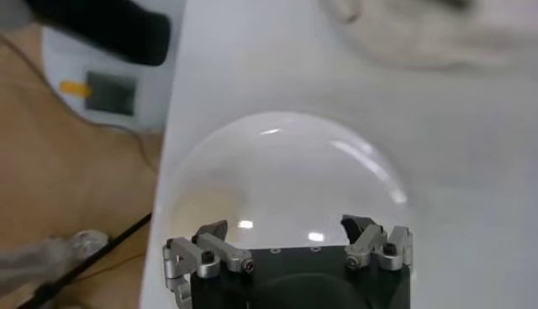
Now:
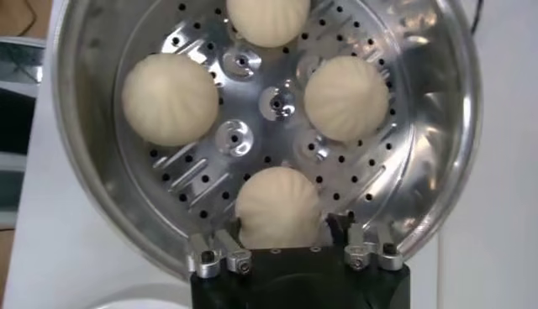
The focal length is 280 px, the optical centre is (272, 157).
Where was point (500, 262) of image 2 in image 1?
out of view
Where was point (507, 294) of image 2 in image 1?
out of view
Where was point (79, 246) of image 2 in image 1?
[241, 68]
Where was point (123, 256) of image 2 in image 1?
[281, 82]
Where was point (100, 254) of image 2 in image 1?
[260, 78]
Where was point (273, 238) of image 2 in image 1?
out of view
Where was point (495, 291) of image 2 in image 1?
out of view
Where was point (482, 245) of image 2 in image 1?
out of view
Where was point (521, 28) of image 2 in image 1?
out of view
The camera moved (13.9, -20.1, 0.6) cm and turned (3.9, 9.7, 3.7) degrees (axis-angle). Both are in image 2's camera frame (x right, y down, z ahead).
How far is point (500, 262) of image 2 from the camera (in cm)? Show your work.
Same point in image 1: out of view, so can't triangulate
Estimated depth ≈ 41.3 cm
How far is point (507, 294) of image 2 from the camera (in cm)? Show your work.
Same point in image 1: out of view, so can't triangulate
Estimated depth ≈ 40.7 cm
